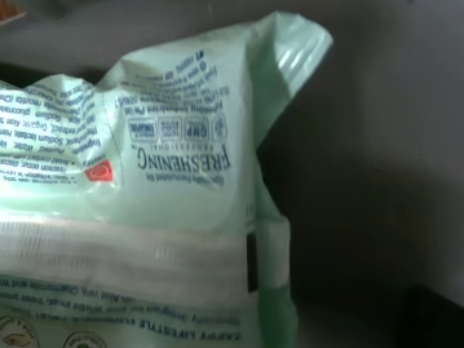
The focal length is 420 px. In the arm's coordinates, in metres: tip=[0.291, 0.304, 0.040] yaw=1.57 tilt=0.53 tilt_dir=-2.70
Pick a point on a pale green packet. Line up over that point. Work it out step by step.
Pale green packet: at (65, 193)
Going straight down, the gripper lands at: (174, 310)
Gap right in the image ≈ -0.023 m
Gap up in the image ≈ 0.026 m
Image right, in the arm's axes = (cos(yaw), sin(yaw)) = (cos(1.57), sin(1.57)) = (0.001, 1.000)
Image up, in the arm's axes = (-sin(yaw), cos(yaw)) = (-1.000, 0.001)
Move = gap right × image right + gap up × image up = -0.023 × (0.001, 1.000) + 0.026 × (-1.000, 0.001) = (-0.026, -0.023) m
Goal = tip + move = (0.291, 0.304) + (-0.026, -0.023) = (0.265, 0.281) m
Length of the move = √((-0.026)² + (-0.023)²) = 0.035 m
Lined up to begin with (within 0.02 m)? 0.035 ≥ 0.02, so no
